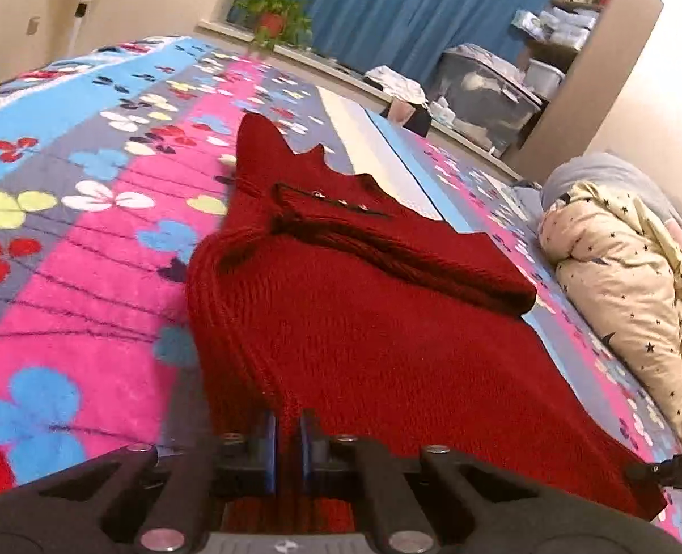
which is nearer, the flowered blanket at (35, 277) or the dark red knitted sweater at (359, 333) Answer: flowered blanket
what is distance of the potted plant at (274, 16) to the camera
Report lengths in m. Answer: 1.916
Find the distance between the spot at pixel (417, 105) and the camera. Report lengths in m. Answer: 2.146
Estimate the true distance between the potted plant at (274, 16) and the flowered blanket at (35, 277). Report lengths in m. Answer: 2.192
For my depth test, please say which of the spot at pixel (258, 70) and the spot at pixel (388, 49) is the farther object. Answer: spot at pixel (388, 49)
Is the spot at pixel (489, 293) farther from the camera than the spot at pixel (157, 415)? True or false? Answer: True.
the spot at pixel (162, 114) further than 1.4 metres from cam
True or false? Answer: False.
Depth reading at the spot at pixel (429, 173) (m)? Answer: 1.209
